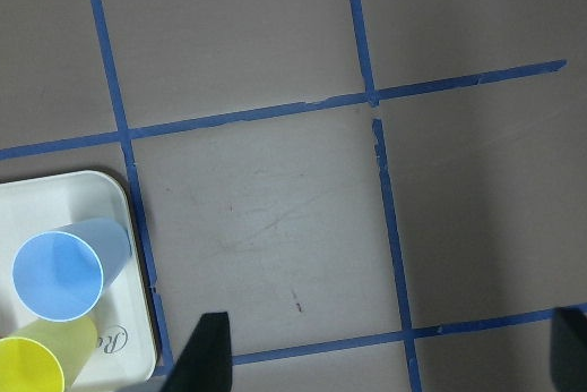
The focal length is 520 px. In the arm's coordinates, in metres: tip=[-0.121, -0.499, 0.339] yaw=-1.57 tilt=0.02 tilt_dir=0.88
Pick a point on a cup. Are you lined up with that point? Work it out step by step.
Cup: at (66, 265)
Spot straight below the gripper: (364, 158)
Gap right in the image ≈ -0.262 m
Gap up in the image ≈ -0.087 m
Image right, in the arm's axes = (cos(yaw), sin(yaw)) = (cos(-1.57), sin(-1.57)) = (0.001, -1.000)
Image up, in the arm's axes = (-sin(yaw), cos(yaw)) = (1.000, 0.001)
Move = gap right × image right + gap up × image up = -0.262 × (0.001, -1.000) + (-0.087) × (1.000, 0.001) = (-0.087, 0.262) m
New position = tip + move = (-0.121, -0.499) + (-0.087, 0.262) = (-0.208, -0.237) m
Distance to move = √((-0.087)² + 0.262²) = 0.276 m
Lined up (within 0.02 m)? 0.276 ≥ 0.02, so no
